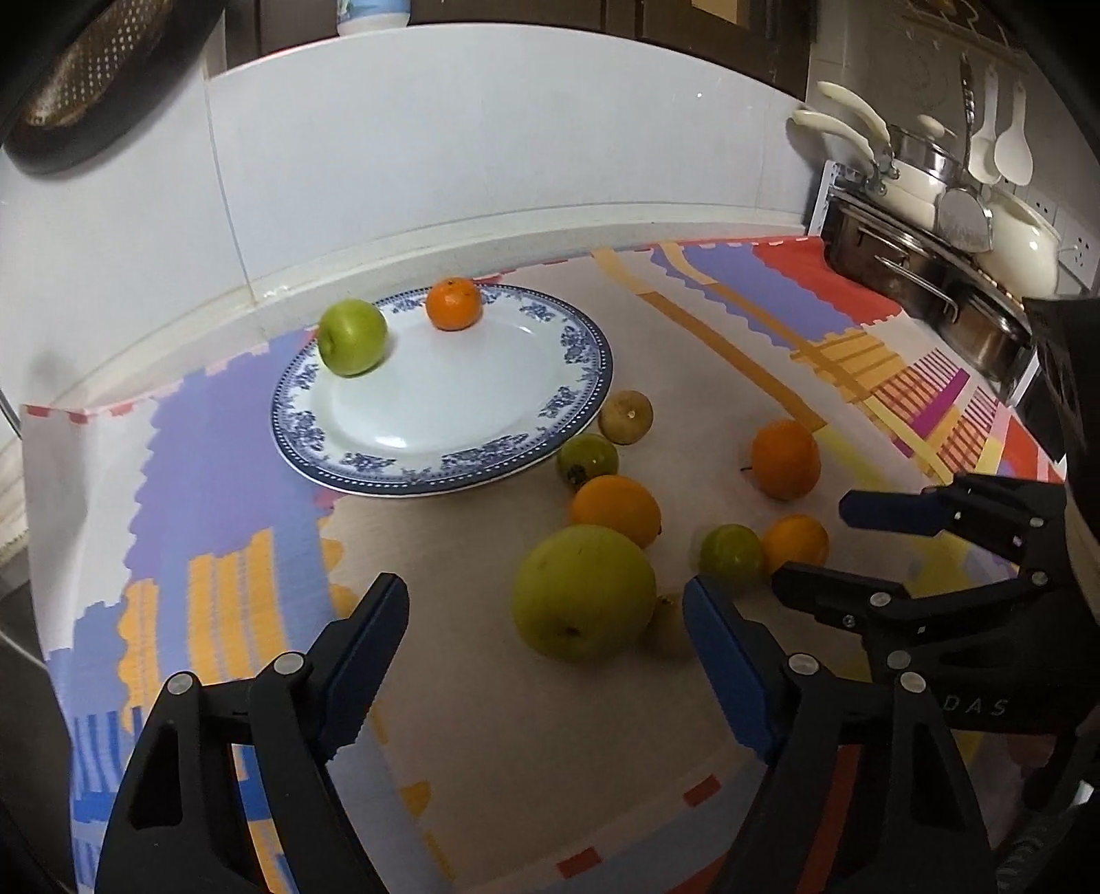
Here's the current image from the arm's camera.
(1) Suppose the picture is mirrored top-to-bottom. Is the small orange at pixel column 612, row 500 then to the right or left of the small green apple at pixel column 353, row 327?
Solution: right
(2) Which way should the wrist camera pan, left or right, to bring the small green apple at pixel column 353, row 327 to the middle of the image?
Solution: left
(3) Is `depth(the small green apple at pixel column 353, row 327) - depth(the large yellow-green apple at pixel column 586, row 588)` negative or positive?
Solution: positive
